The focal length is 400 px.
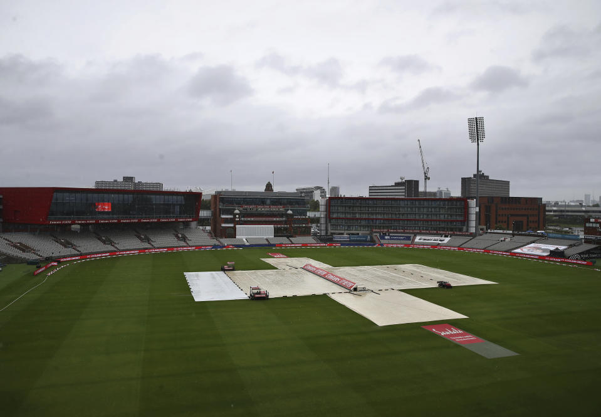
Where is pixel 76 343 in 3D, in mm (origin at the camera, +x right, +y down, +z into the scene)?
(-15724, 9514, 27969)

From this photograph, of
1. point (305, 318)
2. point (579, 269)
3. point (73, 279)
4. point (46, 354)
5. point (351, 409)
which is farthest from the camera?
point (579, 269)

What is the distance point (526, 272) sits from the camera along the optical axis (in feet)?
209

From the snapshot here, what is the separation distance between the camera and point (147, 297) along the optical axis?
43125 mm

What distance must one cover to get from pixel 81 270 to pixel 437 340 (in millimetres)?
53446

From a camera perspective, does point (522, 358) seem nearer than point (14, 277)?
Yes

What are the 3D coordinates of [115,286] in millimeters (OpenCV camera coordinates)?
(-22531, 9547, 48500)

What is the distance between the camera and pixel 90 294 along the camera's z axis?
4406 cm

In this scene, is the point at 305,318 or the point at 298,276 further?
the point at 298,276

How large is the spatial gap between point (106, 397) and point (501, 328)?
2953cm

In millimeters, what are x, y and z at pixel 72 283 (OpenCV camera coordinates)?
(-28840, 9428, 50312)

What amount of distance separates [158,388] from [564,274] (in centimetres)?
6277

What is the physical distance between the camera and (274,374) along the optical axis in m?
23.4

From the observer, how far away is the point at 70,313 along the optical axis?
35.8 meters

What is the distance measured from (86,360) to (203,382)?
27.9 feet

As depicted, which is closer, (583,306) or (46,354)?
(46,354)

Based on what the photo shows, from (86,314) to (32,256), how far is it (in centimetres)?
4499

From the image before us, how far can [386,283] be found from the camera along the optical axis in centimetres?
5306

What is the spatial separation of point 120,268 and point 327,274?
111 ft

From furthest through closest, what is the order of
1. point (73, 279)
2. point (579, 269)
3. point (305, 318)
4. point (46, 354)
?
point (579, 269) → point (73, 279) → point (305, 318) → point (46, 354)

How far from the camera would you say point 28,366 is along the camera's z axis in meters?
23.9

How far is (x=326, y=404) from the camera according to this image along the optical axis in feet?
65.4

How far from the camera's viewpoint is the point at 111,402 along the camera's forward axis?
1969 cm
